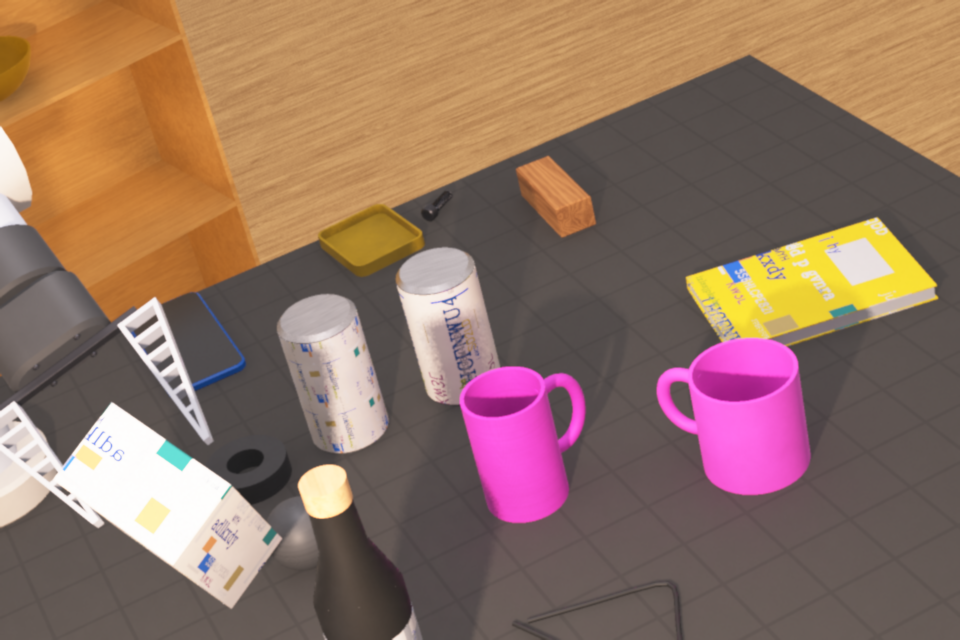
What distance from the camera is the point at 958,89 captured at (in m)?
3.561

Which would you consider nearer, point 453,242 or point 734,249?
point 734,249

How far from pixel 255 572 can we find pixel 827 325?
1.750 feet

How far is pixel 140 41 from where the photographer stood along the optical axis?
2.516m

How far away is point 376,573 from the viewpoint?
3.869ft

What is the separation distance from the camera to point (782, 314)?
5.154 feet

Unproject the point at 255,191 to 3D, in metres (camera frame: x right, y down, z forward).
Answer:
(-0.455, -0.260, 3.809)

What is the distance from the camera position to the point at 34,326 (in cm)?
127.5

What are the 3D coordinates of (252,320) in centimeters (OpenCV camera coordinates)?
(-21.3, 0.0, 176.3)

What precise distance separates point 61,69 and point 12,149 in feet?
3.960

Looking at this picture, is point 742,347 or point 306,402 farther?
point 306,402

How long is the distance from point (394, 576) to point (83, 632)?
362mm

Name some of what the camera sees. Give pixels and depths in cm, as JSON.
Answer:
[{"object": "block", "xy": [556, 196], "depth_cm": 176.9}]

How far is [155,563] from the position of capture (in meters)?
1.494

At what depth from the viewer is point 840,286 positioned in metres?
1.587

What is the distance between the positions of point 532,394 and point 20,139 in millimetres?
1431

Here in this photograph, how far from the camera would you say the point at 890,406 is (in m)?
1.465

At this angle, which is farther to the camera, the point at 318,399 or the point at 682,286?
the point at 682,286
